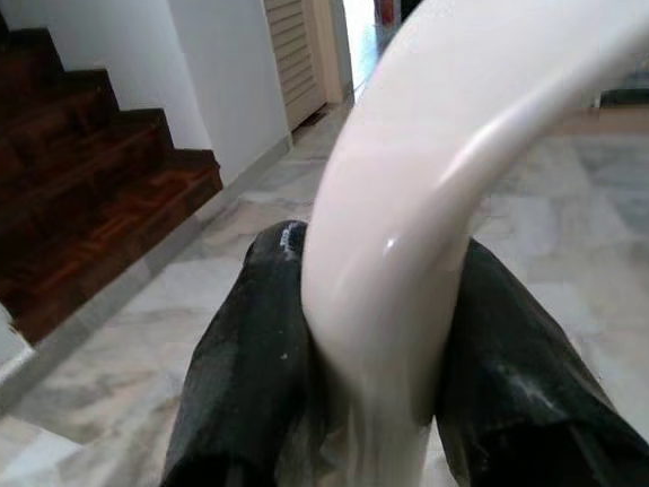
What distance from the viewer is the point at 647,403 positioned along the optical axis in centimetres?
87.5

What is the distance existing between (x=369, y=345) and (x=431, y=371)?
0.044ft

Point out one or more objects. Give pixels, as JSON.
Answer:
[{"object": "dustpan", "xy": [423, 219]}]

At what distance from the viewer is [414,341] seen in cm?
6.2

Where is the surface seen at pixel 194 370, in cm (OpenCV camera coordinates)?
(-1.8, 1.7, 6.2)

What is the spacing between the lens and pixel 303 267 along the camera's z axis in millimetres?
63

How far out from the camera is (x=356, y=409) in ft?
0.215

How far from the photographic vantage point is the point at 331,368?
6.3cm

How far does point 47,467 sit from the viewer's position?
953mm

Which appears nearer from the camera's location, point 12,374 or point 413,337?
point 413,337

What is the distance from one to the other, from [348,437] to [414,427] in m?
0.013

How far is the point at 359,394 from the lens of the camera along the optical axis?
65 millimetres

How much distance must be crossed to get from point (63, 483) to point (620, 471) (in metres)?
1.128

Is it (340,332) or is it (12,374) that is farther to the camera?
(12,374)

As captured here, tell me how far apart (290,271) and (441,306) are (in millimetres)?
22

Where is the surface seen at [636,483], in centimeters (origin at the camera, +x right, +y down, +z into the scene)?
(4.4, 3.4, 6.6)

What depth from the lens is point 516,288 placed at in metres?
0.074
